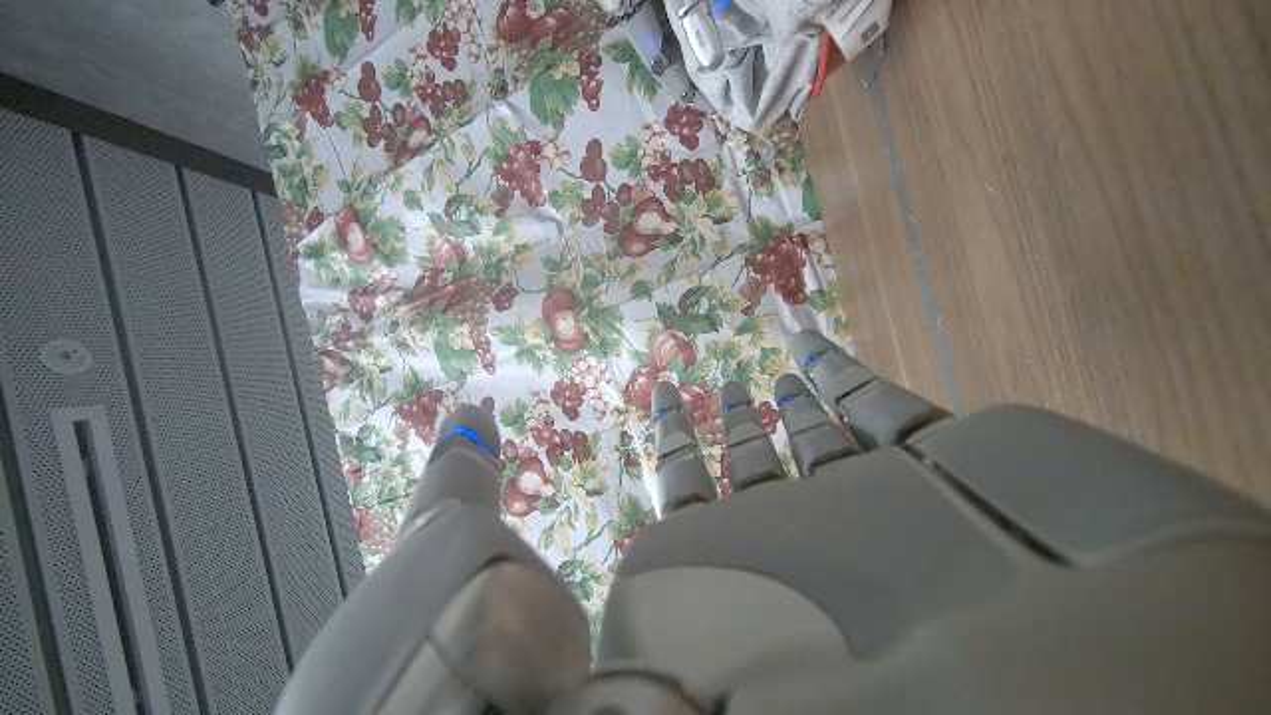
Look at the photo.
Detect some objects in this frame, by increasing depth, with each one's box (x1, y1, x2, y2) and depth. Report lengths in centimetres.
1. floral fruit tablecloth: [232, 0, 848, 614]; 70.4 cm
2. gray perforated panel: [85, 139, 286, 713]; 113.4 cm
3. gray perforated panel: [187, 173, 342, 657]; 133.1 cm

